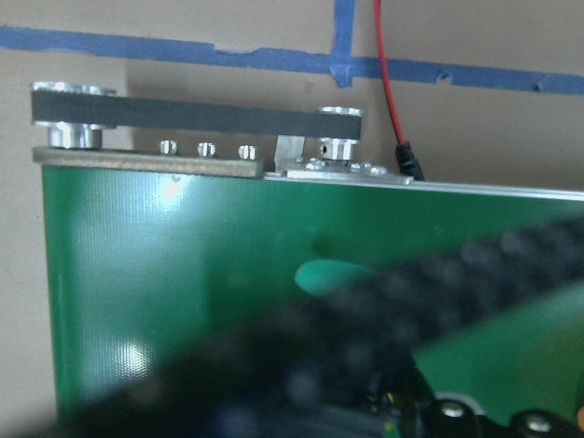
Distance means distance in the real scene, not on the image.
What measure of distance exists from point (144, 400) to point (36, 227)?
0.393 feet

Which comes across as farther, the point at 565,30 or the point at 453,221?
the point at 565,30

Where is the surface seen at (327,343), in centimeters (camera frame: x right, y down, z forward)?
(1.0, 3.8, 13.1)

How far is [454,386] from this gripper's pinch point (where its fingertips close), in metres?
0.06

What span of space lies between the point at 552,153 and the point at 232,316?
7.47 inches

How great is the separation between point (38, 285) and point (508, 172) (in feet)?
0.86

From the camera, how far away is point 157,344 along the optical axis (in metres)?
0.16

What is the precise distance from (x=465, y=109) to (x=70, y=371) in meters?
0.22

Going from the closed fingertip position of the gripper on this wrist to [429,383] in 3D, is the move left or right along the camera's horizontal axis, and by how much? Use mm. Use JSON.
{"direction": "right", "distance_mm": 42}

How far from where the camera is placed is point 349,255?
156 millimetres

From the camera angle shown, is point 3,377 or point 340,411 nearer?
point 340,411

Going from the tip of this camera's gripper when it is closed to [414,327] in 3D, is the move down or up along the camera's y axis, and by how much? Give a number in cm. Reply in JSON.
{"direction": "up", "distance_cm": 2.1}

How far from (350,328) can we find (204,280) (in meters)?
0.06

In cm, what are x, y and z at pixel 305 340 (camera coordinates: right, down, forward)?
(0.3, 3.7, 13.0)

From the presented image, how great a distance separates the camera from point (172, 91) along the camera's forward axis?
21.0 centimetres

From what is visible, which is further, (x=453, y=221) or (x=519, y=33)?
(x=519, y=33)

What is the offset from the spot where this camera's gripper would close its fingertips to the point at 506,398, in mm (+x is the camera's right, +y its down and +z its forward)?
(77, 17, 17)

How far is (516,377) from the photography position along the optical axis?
17.5 cm

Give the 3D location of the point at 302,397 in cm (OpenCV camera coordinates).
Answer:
(0.2, 5.0, 12.0)

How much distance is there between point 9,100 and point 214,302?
0.493ft

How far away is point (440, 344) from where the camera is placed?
0.17 m

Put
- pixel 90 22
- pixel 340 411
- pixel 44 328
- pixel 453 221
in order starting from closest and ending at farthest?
pixel 340 411 < pixel 453 221 < pixel 90 22 < pixel 44 328

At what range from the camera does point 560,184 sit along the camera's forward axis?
23.1cm

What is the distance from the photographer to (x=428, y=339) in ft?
0.49

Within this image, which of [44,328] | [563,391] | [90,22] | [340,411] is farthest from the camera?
[44,328]

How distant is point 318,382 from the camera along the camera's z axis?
12.5 cm

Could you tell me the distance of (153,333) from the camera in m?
0.16
